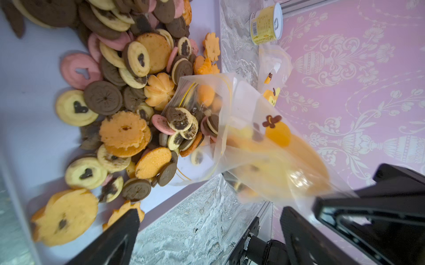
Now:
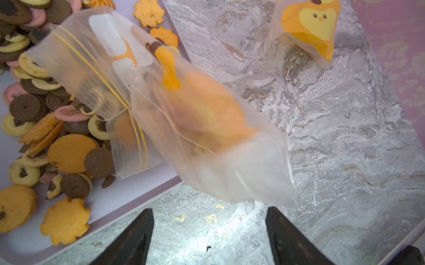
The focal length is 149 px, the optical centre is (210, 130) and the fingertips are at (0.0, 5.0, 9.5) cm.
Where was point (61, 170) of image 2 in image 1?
[138, 175]
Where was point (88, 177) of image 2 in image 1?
[151, 183]
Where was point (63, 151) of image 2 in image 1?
[150, 160]
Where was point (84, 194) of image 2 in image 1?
[142, 197]
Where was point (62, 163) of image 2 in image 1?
[143, 169]
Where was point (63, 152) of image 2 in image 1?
[149, 161]
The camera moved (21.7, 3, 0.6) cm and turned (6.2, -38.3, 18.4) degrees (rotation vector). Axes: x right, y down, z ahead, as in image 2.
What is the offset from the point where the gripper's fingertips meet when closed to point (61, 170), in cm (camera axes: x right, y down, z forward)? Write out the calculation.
In image 1: (138, 175)
Lens distortion: small
Corrected for the turn = (138, 175) rotated by (-6.2, 38.3, -18.4) degrees = (261, 195)
Parallax in x = 261 - 61 = 200 px
Pixels from centre = 261 - 210 = 51 px
Depth = (focal length * move right - pixels from centre * move ahead) / parallax = (149 * 21.7 - 51 * 0.6) / 200 = (3233.3 - 30.6) / 200 = 3202.7 / 200 = 16.0 cm
Right of the camera ~ -16.1 cm
Down from the camera ~ 4.0 cm
From the fingertips = (right, down, depth) - fingertips = (-16.1, 4.0, 16.0) - (0.0, 5.0, 9.5) = (-16.1, -1.0, 6.5) cm
Between the fingers? no
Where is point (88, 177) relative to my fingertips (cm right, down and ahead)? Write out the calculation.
In image 1: (151, 183)
Lens distortion: small
Corrected for the turn = (151, 183) rotated by (-6.2, 38.3, -18.4) degrees = (277, 203)
Parallax in x = 277 - 88 = 189 px
Pixels from centre = 277 - 210 = 67 px
Depth = (focal length * move right - pixels from centre * move ahead) / parallax = (149 * 21.7 - 67 * 0.6) / 189 = (3233.3 - 40.2) / 189 = 3193.1 / 189 = 16.9 cm
Right of the camera ~ -13.9 cm
Down from the camera ~ 5.0 cm
From the fingertips = (right, down, depth) - fingertips = (-13.9, 5.0, 16.9) - (0.0, 5.0, 9.5) = (-13.9, 0.0, 7.4) cm
Between the fingers? no
